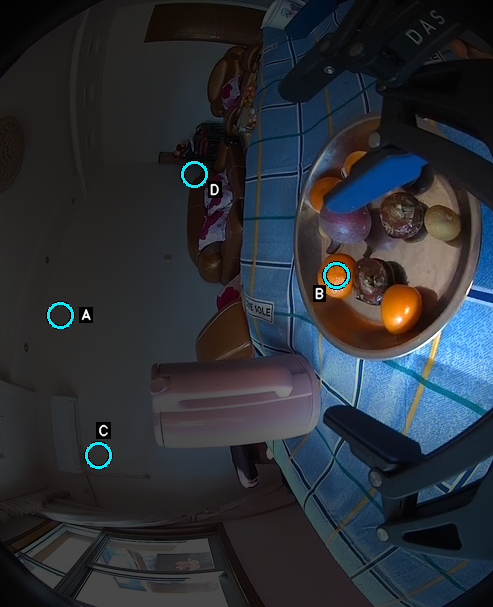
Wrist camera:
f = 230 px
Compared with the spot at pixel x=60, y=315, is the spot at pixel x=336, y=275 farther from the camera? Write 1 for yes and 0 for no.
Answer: 0
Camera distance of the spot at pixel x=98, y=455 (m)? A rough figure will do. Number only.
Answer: 1.6
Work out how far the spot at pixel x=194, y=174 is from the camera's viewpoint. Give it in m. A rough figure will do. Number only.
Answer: 3.6
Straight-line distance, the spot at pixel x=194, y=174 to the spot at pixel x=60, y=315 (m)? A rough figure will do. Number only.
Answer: 3.2
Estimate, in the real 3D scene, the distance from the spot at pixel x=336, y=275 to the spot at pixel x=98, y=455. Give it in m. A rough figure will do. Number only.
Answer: 2.6
